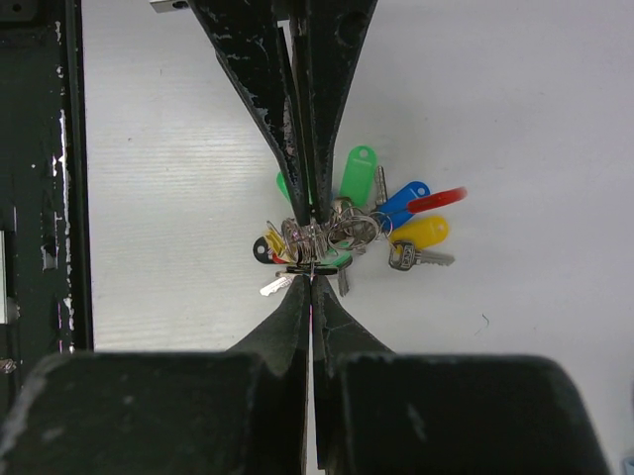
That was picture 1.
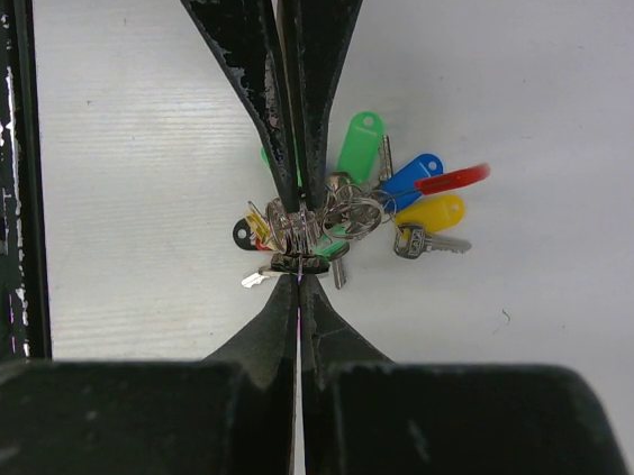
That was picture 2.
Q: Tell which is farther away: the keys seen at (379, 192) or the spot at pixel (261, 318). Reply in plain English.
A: Looks like the keys seen at (379, 192).
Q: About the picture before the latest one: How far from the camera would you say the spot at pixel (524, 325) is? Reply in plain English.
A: The spot at pixel (524, 325) sits about 12.1 in away.
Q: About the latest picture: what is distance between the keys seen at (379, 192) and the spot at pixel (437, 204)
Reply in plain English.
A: The distance is about 1.6 in.
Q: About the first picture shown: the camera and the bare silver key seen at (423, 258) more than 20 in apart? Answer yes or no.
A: no
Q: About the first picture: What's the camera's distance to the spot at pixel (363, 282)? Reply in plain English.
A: Its depth is about 11.9 in.
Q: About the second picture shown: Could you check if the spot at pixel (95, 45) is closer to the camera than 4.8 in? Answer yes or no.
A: no
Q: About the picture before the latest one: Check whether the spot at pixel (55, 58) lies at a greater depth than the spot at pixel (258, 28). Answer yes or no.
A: yes
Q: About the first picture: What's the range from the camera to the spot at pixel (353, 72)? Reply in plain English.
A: About 4.2 in.
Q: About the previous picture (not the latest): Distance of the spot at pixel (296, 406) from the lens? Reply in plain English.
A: 2.0 in from the camera.
